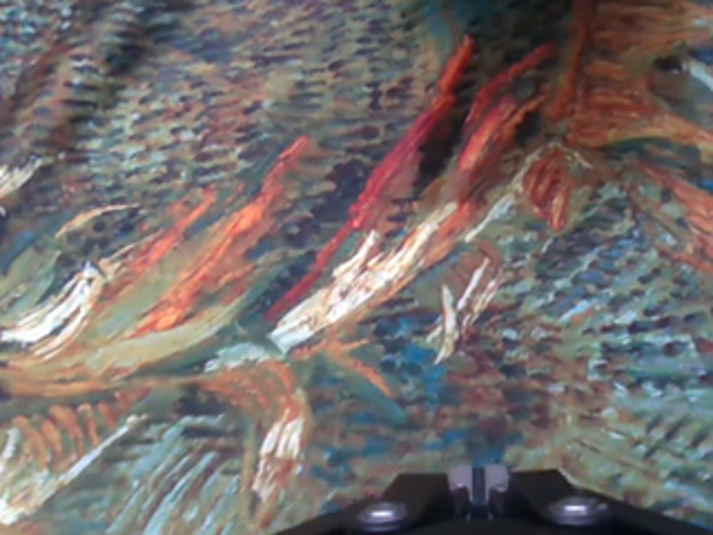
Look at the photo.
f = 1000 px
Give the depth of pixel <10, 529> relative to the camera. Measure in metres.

0.387 m.

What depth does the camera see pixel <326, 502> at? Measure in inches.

16.3 in.

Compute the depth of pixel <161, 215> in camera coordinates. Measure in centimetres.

45.7 cm.

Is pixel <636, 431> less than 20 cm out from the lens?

No.

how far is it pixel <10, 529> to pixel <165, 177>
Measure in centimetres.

15.7 cm.

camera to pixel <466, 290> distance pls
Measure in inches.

16.8 in.

